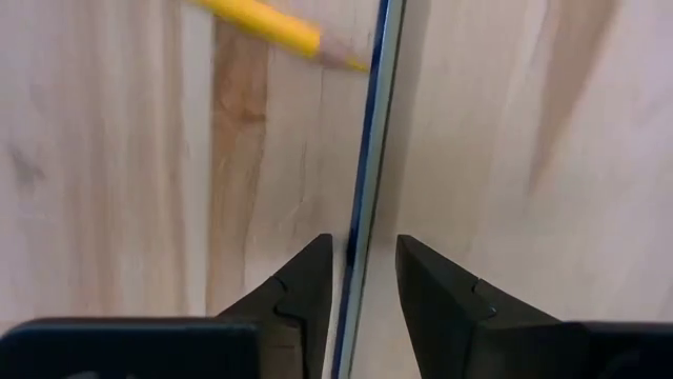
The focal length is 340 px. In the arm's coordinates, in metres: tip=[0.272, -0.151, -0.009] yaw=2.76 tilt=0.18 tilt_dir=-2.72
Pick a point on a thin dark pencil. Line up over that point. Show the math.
Thin dark pencil: pixel (365, 158)
Where the gripper would land: (364, 242)
Gap right in the image ≈ 0.000 m
Gap up in the image ≈ 0.029 m
Image right, in the arm's axes = (cos(yaw), sin(yaw)) = (cos(2.76), sin(2.76)) = (-0.928, 0.372)
Image up, in the arm's axes = (-sin(yaw), cos(yaw)) = (-0.372, -0.928)
Move = gap right × image right + gap up × image up = 0.000 × (-0.928, 0.372) + 0.029 × (-0.372, -0.928) = (-0.011, -0.027) m
Goal = tip + move = (0.272, -0.151) + (-0.011, -0.027) = (0.261, -0.178) m
Length of the move = √((-0.011)² + (-0.027)²) = 0.029 m
Lined up before moving (within 0.02 m)? 0.029 ≥ 0.02, so no
